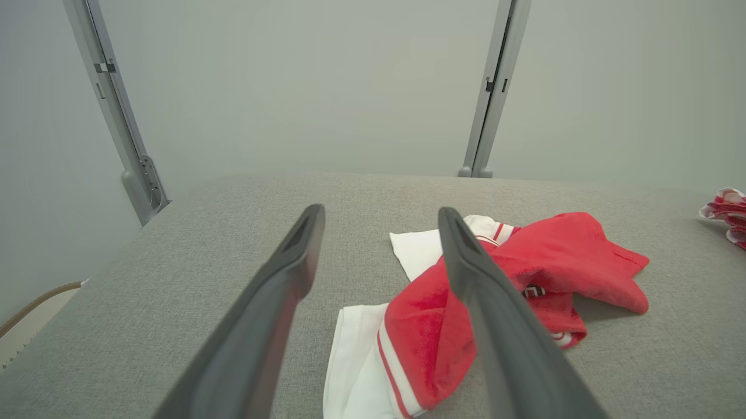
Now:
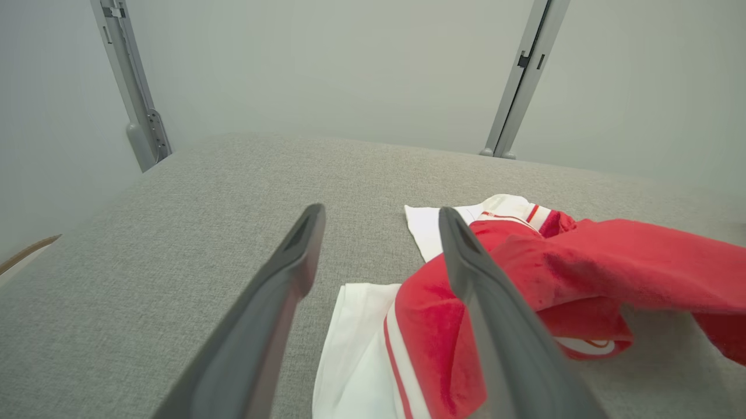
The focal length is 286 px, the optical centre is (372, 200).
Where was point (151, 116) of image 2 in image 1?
[144, 162]
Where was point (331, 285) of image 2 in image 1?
[331, 310]
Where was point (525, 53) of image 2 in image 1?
[490, 79]
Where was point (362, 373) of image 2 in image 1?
[363, 380]
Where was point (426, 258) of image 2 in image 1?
[411, 278]
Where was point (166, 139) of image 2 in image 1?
[159, 183]
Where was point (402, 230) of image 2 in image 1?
[389, 255]
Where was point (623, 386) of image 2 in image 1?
[582, 372]
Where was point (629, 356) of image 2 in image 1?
[585, 346]
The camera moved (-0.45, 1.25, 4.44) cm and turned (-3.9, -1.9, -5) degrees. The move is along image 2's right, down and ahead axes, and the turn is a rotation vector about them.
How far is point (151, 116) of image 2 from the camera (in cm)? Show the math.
In image 1: (144, 162)
Lens distortion: small
With the camera's turn undone = (144, 162) rotated by (3.9, 1.9, 5) degrees = (161, 124)
Shift in x = 161 - 151 = 10 px
Pixels from centre = 161 - 372 = -211 px
Depth = (focal length * move right - pixels from centre * move ahead) / shift = (286 * (-0.45) - (-211) * 4.44) / 10 = (-128.7 - (-936.84)) / 10 = 808.14 / 10 = 80.8 cm
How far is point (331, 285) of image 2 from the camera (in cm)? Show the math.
In image 1: (331, 310)
Lens distortion: small
With the camera's turn undone = (331, 310) rotated by (3.9, 1.9, 5) degrees = (333, 284)
Shift in x = 333 - 331 = 2 px, too small to triangulate
Depth ≈ 22.4 cm
